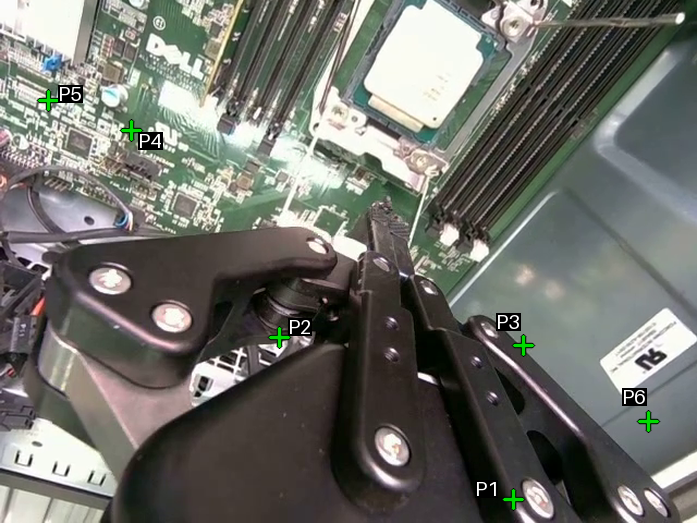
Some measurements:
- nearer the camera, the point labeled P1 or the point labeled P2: point labeled P1
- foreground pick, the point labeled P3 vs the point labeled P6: point labeled P6
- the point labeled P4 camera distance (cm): 21
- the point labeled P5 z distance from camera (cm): 20
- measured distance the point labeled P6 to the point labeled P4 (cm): 25
